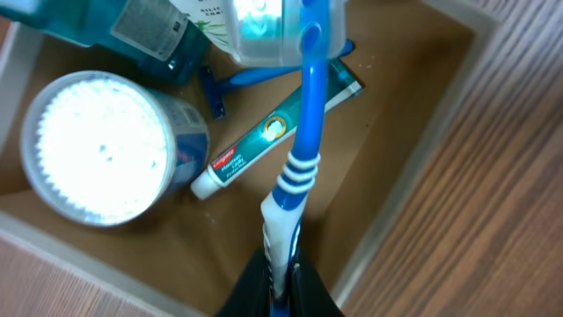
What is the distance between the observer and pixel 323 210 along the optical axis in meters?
0.231

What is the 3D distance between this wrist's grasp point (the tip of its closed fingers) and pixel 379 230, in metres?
0.059

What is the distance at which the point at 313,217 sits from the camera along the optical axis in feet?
0.759

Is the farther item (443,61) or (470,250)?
(470,250)

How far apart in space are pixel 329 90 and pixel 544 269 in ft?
0.743

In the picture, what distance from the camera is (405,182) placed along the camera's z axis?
0.420 ft

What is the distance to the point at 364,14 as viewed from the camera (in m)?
0.160

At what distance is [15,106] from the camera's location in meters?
0.139

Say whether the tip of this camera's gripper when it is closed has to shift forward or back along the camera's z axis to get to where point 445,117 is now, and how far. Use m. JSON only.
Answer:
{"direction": "forward", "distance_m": 0.026}

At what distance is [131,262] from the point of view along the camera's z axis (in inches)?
6.06

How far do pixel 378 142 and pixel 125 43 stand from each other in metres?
0.160

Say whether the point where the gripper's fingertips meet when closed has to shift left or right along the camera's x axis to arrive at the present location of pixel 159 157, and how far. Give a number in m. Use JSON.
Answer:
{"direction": "left", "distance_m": 0.064}

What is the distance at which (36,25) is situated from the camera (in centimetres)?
9.8

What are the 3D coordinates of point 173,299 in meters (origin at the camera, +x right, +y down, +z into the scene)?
(-0.054, 0.071, 0.143)

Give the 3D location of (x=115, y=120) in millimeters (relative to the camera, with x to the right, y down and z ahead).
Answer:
(-87, -21, 149)

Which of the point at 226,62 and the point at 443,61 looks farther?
the point at 226,62

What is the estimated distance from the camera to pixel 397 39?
0.178 m

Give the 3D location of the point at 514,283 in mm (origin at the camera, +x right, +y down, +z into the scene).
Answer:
(190, 101, 231)

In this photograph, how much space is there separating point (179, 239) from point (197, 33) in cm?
14.3

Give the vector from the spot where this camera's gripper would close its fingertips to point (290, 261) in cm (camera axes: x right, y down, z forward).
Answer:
(0.3, -0.5, -1.6)

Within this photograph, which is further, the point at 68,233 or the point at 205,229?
the point at 205,229

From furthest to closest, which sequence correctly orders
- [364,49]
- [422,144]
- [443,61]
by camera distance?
[364,49], [443,61], [422,144]

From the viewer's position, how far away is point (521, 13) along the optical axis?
0.675ft

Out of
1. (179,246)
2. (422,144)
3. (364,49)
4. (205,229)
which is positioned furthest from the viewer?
(205,229)

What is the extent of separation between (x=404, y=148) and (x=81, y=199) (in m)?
0.172

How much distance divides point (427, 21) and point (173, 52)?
0.146 meters

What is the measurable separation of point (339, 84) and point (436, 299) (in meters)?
0.195
